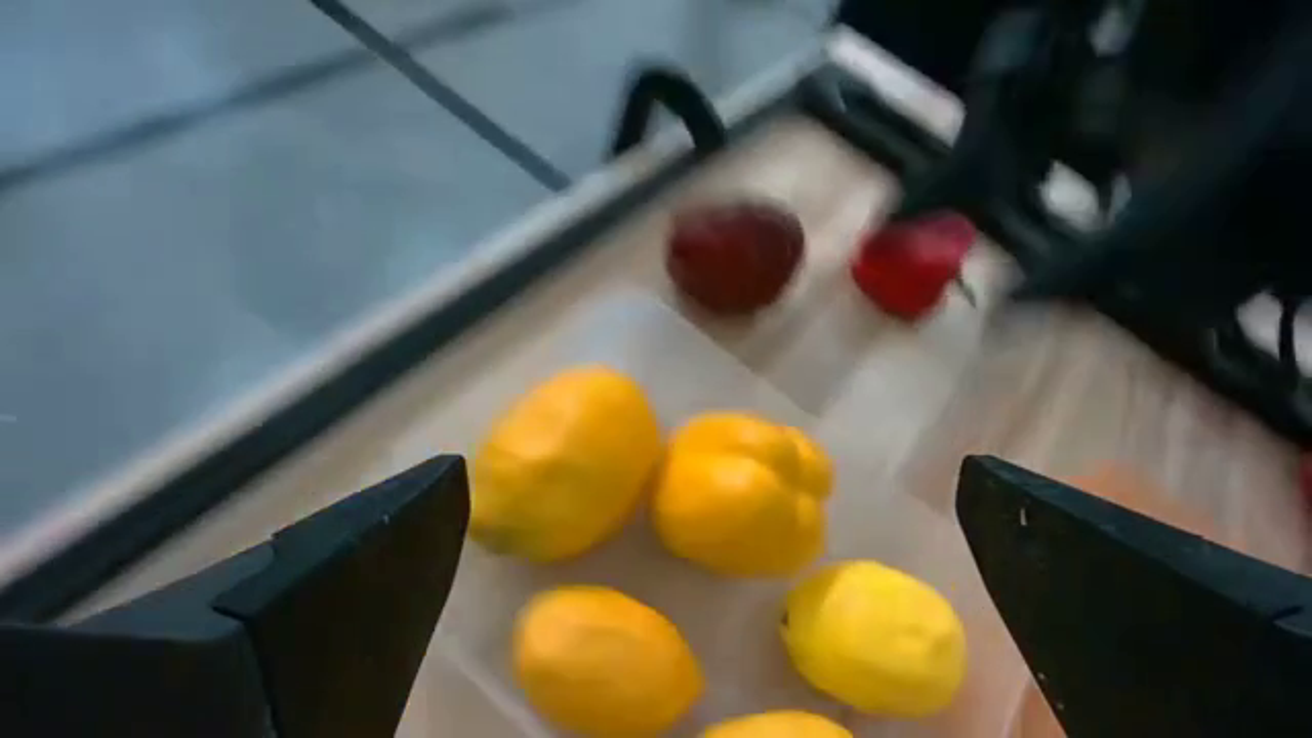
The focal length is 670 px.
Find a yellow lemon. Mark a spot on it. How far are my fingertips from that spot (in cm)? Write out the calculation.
Where the fingertips would meet: at (721, 490), depth ≈ 11.0 cm
Yellow lemon: at (607, 673), depth ≈ 24.6 cm
Forward = object depth - fingertip depth = 24.6 - 11.0 = 13.6 cm
Right of the fingertips ≈ -3.0 cm
Down from the fingertips ≈ 9.2 cm
Total distance = √(forward² + right² + down²) = √(13.6² + (-3.0)² + 9.2²) = 16.7 cm
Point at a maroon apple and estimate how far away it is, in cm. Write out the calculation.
Location: (734, 238)
Edges: (667, 258), (800, 258)
Apparent size = 800 - 667 = 133 px
Physical size ≈ 8.2 cm
Distance from the camera = focal length · physical size / apparent size = 670 · 8.2 / 133 = 41.3 cm
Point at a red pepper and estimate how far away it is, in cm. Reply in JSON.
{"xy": [909, 259], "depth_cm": 44.7}
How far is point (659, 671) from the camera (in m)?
0.254
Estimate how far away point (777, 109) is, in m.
0.586
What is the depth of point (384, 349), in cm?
35.0
